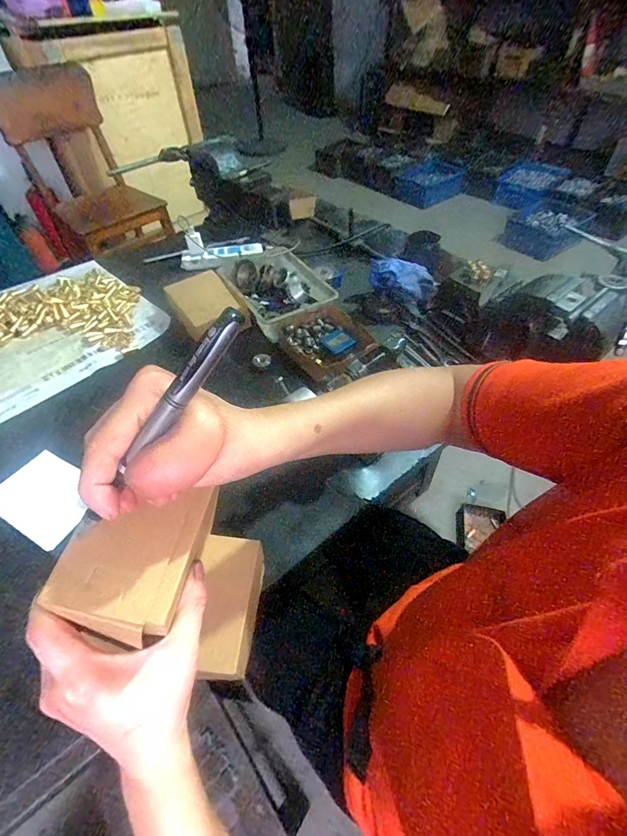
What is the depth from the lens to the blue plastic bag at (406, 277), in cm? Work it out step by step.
Edge pixels: (370, 269), (435, 287)
True size parallel to the image plane: about 14.5 cm
Size in pixels = sqrt((435 - 370)^2 + (287 - 269)^2) = 67 px
Focal length: about 380 px
Distance = focal length * true size / size in pixels = 380 * 14.5 / 67 = 82.2 cm
